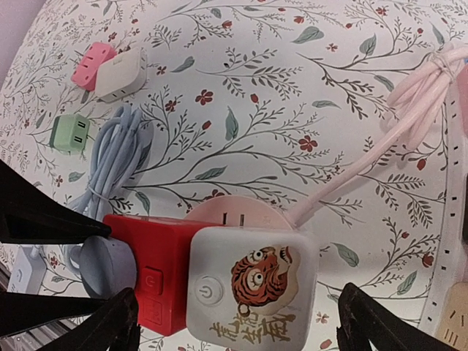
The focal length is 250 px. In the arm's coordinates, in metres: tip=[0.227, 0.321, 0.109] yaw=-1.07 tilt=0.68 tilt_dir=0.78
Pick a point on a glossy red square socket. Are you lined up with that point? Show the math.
Glossy red square socket: at (159, 241)
Spot straight below the gripper: (240, 300)
Error right in the picture ≈ -0.039 m
Error up in the picture ≈ 0.025 m
Picture right, in the arm's axes = (cos(yaw), sin(yaw)) = (cos(-1.07), sin(-1.07)) = (0.480, -0.877)
Picture up, in the arm's axes = (-sin(yaw), cos(yaw)) = (0.877, 0.480)
Move = error right × picture right + error up × picture up = -0.039 × (0.480, -0.877) + 0.025 × (0.877, 0.480) = (0.003, 0.046) m
Goal = tip + move = (0.227, 0.321) + (0.003, 0.046) = (0.230, 0.367) m
Length of the move = √(0.003² + 0.046²) = 0.046 m
Lined up (within 0.02 m)? 0.046 ≥ 0.02, so no
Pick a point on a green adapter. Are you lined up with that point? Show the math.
Green adapter: at (70, 128)
Spot straight below the gripper: (240, 300)
Error right in the picture ≈ -0.207 m
Error up in the picture ≈ 0.137 m
Picture right, in the arm's axes = (cos(yaw), sin(yaw)) = (cos(-1.07), sin(-1.07)) = (0.480, -0.877)
Picture up, in the arm's axes = (-sin(yaw), cos(yaw)) = (0.877, 0.480)
Move = error right × picture right + error up × picture up = -0.207 × (0.480, -0.877) + 0.137 × (0.877, 0.480) = (0.021, 0.247) m
Goal = tip + move = (0.227, 0.321) + (0.021, 0.247) = (0.248, 0.568) m
Length of the move = √(0.021² + 0.247²) = 0.248 m
Lined up (within 0.02 m)? 0.248 ≥ 0.02, so no
